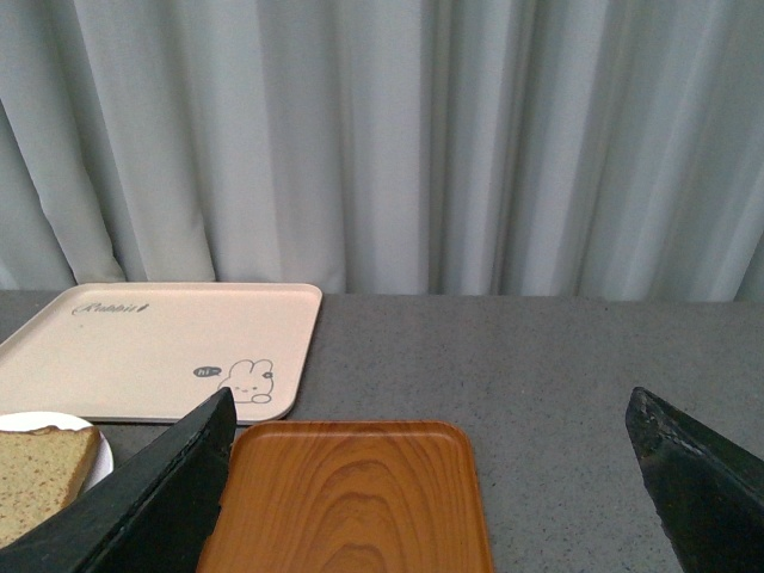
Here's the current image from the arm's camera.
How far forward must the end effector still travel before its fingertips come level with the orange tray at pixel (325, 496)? Roughly 7.3 in
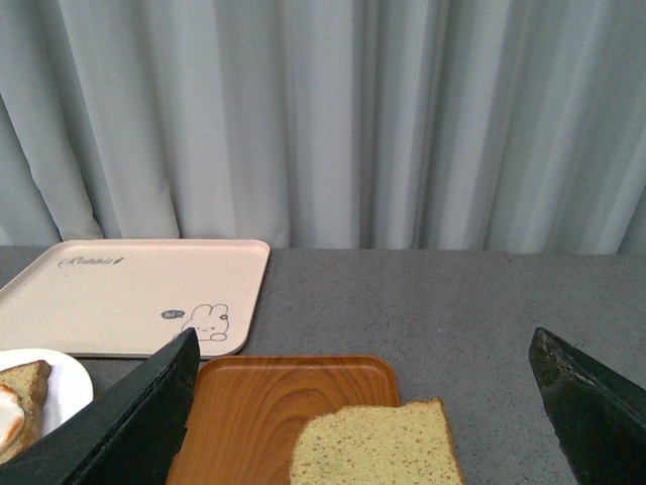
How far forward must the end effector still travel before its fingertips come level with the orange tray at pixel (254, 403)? Roughly 8.0 in
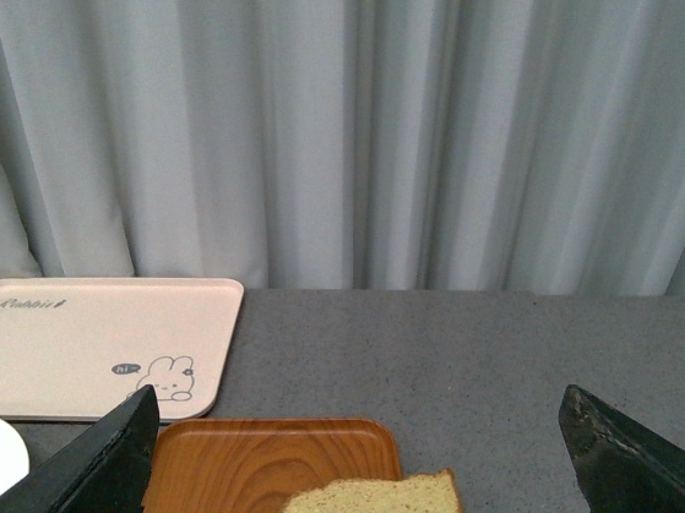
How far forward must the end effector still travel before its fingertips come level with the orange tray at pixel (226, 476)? Roughly 8.0 in
